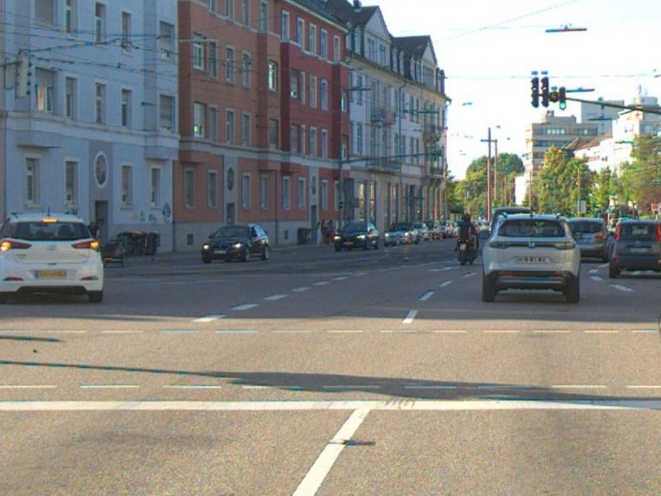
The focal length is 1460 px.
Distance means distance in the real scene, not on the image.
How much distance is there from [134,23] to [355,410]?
196ft

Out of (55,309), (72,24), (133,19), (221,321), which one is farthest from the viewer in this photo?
(133,19)

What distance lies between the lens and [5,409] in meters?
11.4

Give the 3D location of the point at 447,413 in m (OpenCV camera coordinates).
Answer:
(0.91, 1.23, 11.27)

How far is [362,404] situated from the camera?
11.7m

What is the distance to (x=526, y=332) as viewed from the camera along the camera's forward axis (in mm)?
18900

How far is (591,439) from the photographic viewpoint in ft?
32.7

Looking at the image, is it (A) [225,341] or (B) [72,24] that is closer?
(A) [225,341]

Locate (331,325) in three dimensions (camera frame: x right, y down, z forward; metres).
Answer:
(0.03, 0.99, 19.74)

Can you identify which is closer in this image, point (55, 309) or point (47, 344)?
point (47, 344)

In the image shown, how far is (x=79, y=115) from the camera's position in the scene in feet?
208

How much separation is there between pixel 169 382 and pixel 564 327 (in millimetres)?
7590

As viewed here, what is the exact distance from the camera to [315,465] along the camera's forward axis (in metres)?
8.89

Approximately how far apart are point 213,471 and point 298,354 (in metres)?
7.01

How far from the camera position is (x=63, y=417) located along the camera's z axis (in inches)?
432

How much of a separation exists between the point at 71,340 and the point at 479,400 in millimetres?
6725

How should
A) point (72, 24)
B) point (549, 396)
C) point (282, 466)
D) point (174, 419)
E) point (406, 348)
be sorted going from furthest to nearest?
1. point (72, 24)
2. point (406, 348)
3. point (549, 396)
4. point (174, 419)
5. point (282, 466)

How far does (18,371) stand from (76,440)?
4.38 metres

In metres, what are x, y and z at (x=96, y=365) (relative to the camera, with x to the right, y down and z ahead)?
(-2.28, 1.09, 14.65)

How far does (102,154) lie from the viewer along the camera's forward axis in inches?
2589

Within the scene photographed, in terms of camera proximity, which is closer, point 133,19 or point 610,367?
point 610,367

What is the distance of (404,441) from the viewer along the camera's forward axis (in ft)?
32.5

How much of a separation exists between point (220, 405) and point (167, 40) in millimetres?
61878
